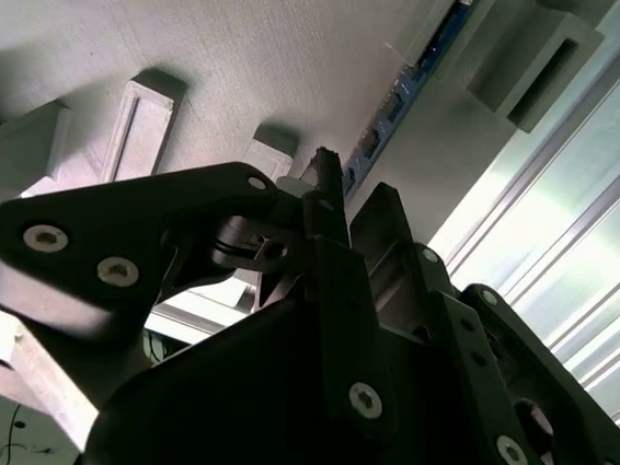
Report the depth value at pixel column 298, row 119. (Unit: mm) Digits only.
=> 167
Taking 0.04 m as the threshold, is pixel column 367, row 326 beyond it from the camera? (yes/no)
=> Yes.
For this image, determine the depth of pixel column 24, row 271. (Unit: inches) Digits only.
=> 2.6
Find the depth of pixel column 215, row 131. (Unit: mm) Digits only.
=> 171
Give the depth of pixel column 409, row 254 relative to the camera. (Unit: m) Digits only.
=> 0.122
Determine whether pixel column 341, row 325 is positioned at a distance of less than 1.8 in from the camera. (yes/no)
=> No.
